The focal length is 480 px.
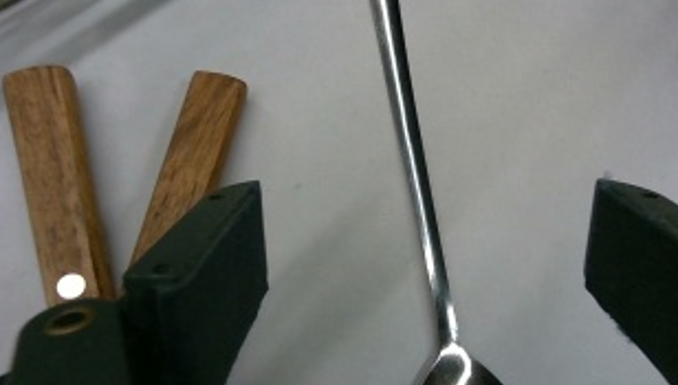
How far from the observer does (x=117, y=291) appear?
0.135 meters

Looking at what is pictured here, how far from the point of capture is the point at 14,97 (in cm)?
13.5

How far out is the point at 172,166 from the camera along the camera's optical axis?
133 mm

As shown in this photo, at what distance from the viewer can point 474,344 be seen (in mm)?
141

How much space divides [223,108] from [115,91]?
0.036 m

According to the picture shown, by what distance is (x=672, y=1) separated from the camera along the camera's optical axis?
0.603 ft

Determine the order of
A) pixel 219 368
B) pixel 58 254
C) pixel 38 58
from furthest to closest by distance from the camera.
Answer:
pixel 38 58 → pixel 58 254 → pixel 219 368

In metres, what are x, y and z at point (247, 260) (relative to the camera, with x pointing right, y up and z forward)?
(-0.017, -0.013, 0.092)

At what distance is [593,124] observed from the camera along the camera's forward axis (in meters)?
0.165

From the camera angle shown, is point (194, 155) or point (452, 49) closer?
point (194, 155)

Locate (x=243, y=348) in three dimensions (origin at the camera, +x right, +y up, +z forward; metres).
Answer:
(-0.026, -0.042, 0.135)

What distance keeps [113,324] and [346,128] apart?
4.00 inches

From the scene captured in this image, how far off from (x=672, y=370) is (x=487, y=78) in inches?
4.56

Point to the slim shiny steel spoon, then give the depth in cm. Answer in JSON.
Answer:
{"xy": [417, 185], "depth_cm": 15.2}

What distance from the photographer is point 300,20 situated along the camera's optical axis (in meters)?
0.163

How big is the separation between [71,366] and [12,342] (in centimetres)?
9.0

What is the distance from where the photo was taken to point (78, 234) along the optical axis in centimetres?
12.9

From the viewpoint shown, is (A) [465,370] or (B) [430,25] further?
(B) [430,25]
